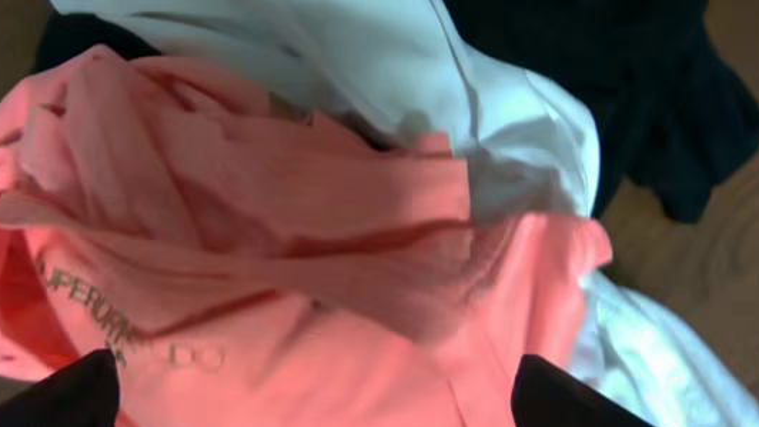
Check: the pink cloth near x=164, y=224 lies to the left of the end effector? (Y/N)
Y
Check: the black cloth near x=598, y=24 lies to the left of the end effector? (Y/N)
N
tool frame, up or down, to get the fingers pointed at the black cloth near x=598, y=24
up
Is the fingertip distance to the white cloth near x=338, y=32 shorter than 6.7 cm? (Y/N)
N
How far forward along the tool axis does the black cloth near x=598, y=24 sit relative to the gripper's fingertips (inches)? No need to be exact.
approximately 4 in
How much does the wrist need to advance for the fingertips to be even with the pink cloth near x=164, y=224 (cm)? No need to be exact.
approximately 5 cm
